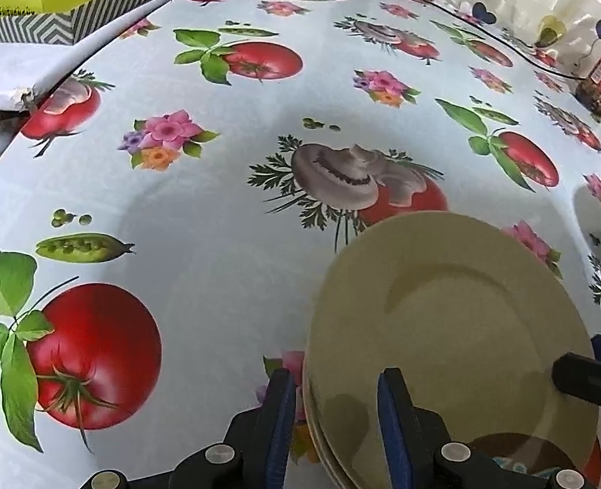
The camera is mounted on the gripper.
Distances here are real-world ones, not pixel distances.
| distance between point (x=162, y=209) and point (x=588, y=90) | 0.595 metres |
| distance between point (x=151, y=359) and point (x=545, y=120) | 0.435 metres |
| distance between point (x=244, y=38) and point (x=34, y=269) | 0.257 metres |
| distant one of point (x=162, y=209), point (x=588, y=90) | Point (x=588, y=90) |
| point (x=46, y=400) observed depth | 0.128 metres |
